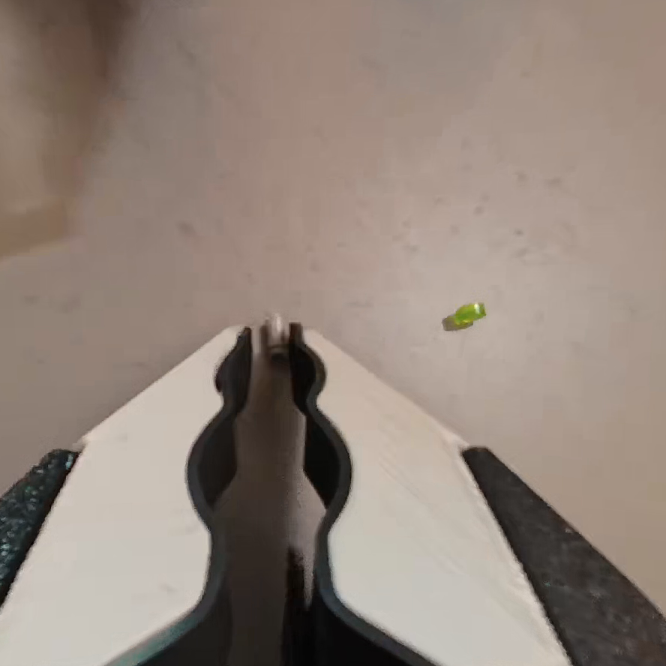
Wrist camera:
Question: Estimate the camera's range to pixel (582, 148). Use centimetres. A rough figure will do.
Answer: 20 cm

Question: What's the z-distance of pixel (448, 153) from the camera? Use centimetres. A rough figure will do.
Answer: 19 cm

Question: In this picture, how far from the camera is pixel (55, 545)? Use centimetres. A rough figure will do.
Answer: 7 cm

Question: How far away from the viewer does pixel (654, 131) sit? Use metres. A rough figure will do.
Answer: 0.20 m

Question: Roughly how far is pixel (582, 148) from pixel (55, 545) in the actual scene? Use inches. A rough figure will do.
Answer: 7 in

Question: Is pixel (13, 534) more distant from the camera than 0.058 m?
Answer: Yes

